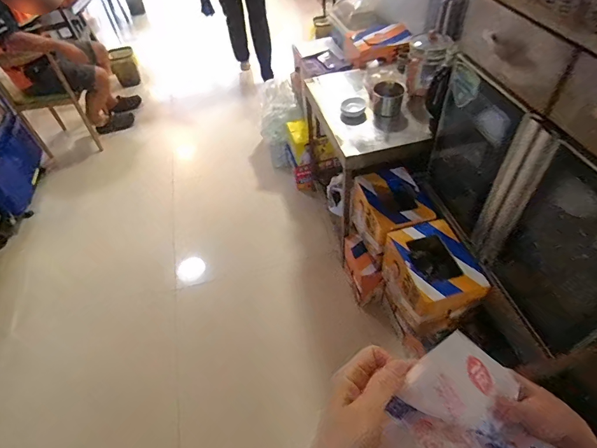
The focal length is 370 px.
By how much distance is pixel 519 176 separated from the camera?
898 mm

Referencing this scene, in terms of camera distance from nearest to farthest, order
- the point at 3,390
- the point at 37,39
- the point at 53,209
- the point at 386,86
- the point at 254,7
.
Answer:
the point at 386,86
the point at 3,390
the point at 37,39
the point at 53,209
the point at 254,7

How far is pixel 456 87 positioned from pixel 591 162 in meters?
0.451

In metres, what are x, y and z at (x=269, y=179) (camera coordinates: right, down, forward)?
(-0.183, -0.279, 2.312)

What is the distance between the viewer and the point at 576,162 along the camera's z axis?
719mm

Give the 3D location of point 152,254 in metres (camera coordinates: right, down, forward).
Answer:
(-1.067, 0.225, 2.674)

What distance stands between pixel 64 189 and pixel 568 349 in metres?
2.499

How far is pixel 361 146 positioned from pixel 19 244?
1867 mm

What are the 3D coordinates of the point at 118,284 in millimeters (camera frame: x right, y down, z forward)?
(-1191, 403, 2427)

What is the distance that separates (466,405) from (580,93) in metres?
0.655

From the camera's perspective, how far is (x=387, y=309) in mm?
1465

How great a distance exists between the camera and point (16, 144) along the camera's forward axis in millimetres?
1986

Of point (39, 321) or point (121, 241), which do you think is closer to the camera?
point (39, 321)

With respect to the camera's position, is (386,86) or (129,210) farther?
(129,210)

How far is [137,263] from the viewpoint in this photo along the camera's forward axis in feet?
8.512

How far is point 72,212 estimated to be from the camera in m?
2.256

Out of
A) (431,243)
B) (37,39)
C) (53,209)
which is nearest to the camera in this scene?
(431,243)

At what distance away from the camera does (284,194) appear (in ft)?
7.649

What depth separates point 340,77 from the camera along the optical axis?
151.9 centimetres

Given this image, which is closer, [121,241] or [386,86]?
[386,86]

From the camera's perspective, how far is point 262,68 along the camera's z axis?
274.2cm

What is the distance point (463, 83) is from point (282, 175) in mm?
1380

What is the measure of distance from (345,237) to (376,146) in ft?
1.429
